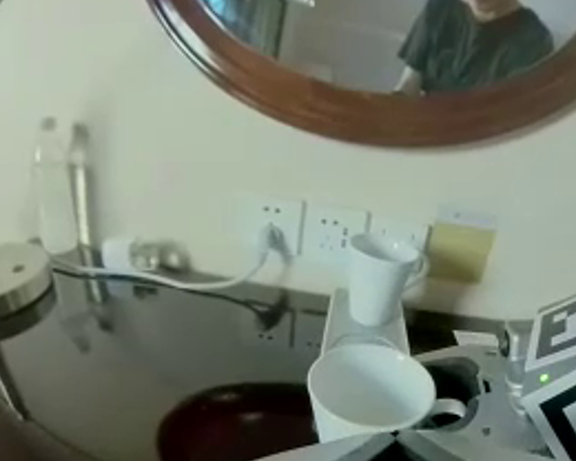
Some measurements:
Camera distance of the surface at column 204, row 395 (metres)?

Somewhere near 0.323 metres.

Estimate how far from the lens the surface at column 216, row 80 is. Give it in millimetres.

That's 456 millimetres.

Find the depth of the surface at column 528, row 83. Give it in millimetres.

It's roughly 353 millimetres from the lens.

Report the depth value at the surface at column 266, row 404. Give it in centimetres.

Close to 31.4 centimetres.

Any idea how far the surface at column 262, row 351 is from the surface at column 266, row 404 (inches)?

Close to 3.3 inches.

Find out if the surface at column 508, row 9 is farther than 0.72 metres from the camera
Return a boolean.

false

